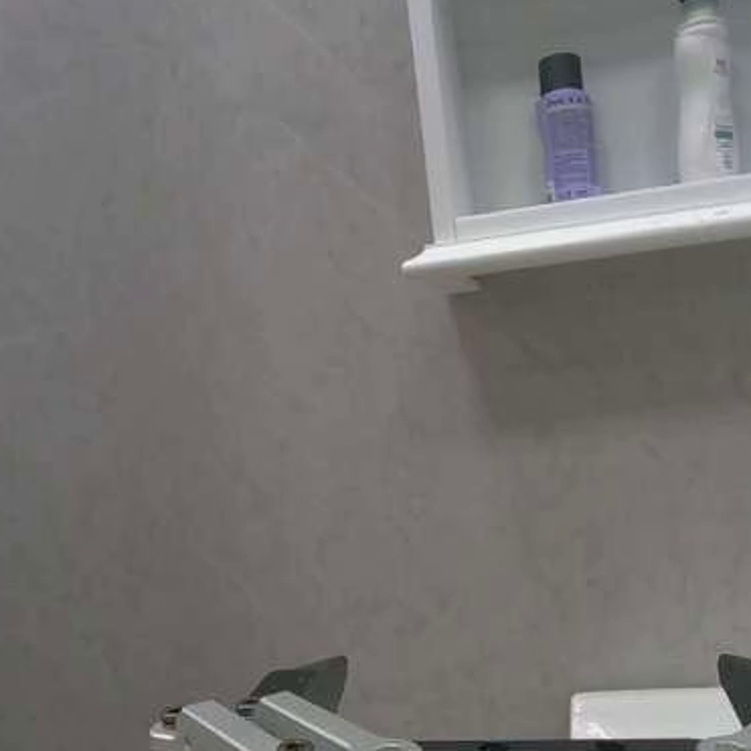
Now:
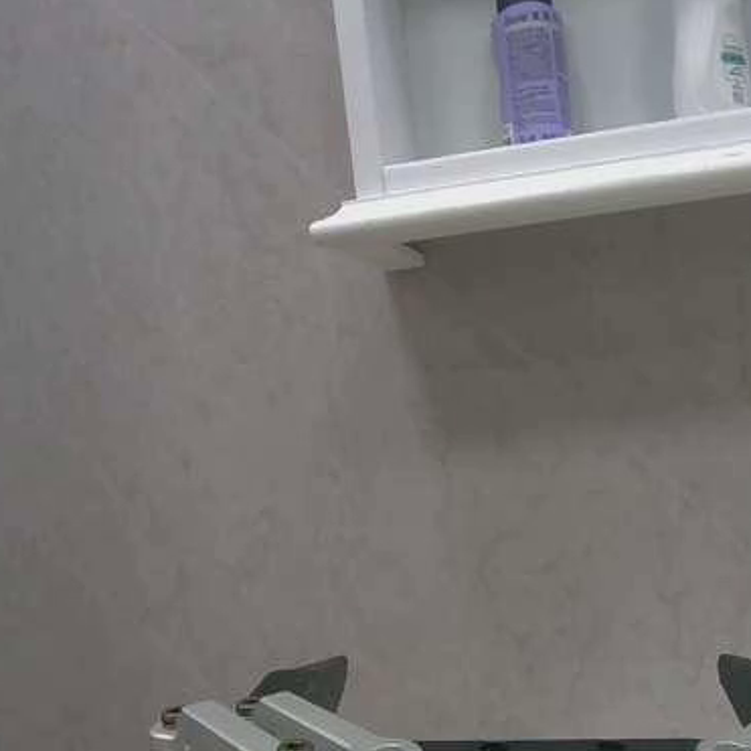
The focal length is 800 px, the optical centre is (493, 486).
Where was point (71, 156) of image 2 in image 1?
[192, 202]
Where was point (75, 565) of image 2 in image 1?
[188, 535]
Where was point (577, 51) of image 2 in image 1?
[603, 122]
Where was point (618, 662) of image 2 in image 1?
[635, 610]
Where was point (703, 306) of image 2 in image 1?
[703, 323]
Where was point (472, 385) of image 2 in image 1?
[518, 386]
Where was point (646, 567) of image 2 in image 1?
[658, 532]
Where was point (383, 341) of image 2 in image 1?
[446, 350]
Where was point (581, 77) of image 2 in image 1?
[606, 143]
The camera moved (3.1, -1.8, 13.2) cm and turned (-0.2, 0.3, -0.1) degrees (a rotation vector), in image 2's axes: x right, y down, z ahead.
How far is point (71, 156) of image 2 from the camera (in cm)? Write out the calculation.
Match in image 1: (192, 202)
Lens distortion: small
Corrected for the turn = (192, 202) rotated by (0.2, -0.3, 0.1) degrees = (187, 198)
Disparity in x = 187 - 71 = 116 px
Pixels from centre = 187 - 493 = -306 px
Depth = (focal length * move right - pixels from centre * move ahead) / disparity = (800 * 3.1 - (-306) * 13.2) / 116 = (2480 - (-4039.2)) / 116 = 6519.2 / 116 = 56.2 cm
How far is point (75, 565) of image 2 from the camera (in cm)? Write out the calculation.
Match in image 1: (188, 535)
Lens distortion: small
Corrected for the turn = (188, 535) rotated by (0.2, -0.3, 0.1) degrees = (183, 532)
Disparity in x = 183 - 75 = 108 px
Pixels from centre = 183 - 493 = -310 px
Depth = (focal length * move right - pixels from centre * move ahead) / disparity = (800 * 3.1 - (-310) * 13.2) / 108 = (2480 - (-4092)) / 108 = 6572 / 108 = 60.9 cm
